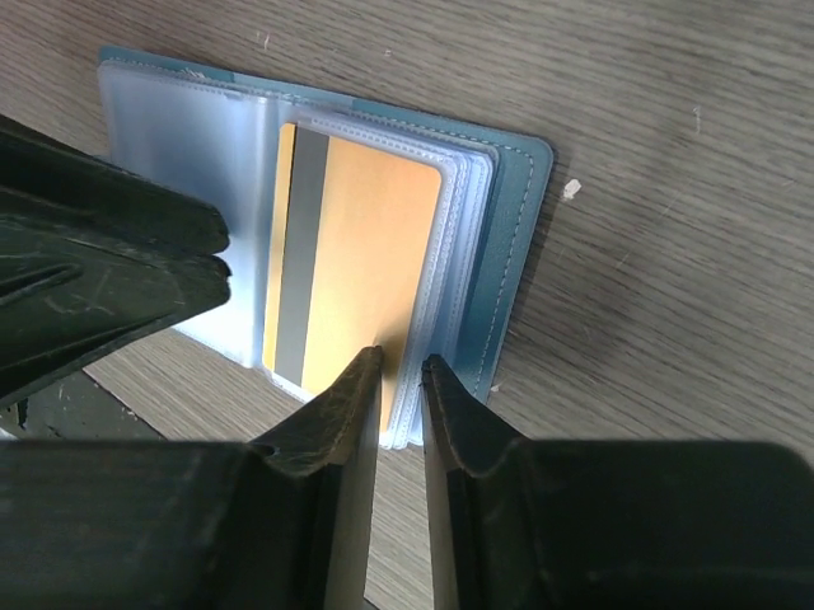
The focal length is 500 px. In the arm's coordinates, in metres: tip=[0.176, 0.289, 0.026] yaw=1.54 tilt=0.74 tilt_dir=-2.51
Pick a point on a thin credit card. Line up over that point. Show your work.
Thin credit card: pixel (354, 203)
Where the gripper would land: (399, 364)
Gap right in the image ≈ -0.012 m
Gap up in the image ≈ 0.048 m
Image right, in the arm's axes = (cos(yaw), sin(yaw)) = (cos(1.54), sin(1.54)) = (0.031, 1.000)
Image up, in the arm's axes = (-sin(yaw), cos(yaw)) = (-1.000, 0.031)
Move = gap right · image right + gap up · image up = -0.012 · (0.031, 1.000) + 0.048 · (-1.000, 0.031) = (-0.048, -0.011) m
New position = tip + move = (0.176, 0.289) + (-0.048, -0.011) = (0.128, 0.278) m
Distance to move = √((-0.048)² + (-0.011)²) = 0.049 m
Lined up before moving (within 0.02 m)? 0.049 ≥ 0.02, so no
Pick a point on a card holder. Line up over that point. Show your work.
Card holder: pixel (196, 127)
Where the gripper would land: (399, 364)
Gap right in the image ≈ -0.071 m
Gap up in the image ≈ 0.068 m
Image right, in the arm's axes = (cos(yaw), sin(yaw)) = (cos(1.54), sin(1.54)) = (0.031, 1.000)
Image up, in the arm's axes = (-sin(yaw), cos(yaw)) = (-1.000, 0.031)
Move = gap right · image right + gap up · image up = -0.071 · (0.031, 1.000) + 0.068 · (-1.000, 0.031) = (-0.070, -0.069) m
New position = tip + move = (0.176, 0.289) + (-0.070, -0.069) = (0.106, 0.220) m
Distance to move = √((-0.070)² + (-0.069)²) = 0.098 m
Lined up before moving (within 0.02 m)? 0.098 ≥ 0.02, so no
